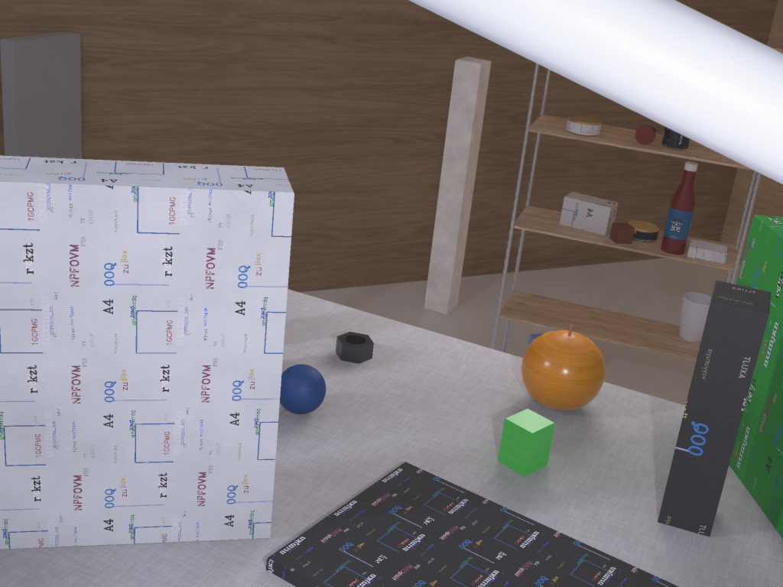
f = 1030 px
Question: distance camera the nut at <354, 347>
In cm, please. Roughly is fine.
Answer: 98 cm.

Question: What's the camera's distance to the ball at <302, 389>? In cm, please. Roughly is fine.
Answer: 86 cm.

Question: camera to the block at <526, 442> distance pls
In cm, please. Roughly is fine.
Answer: 82 cm.

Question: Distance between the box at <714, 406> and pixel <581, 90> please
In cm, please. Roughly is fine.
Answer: 306 cm.

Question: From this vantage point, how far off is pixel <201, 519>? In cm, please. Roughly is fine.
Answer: 70 cm.

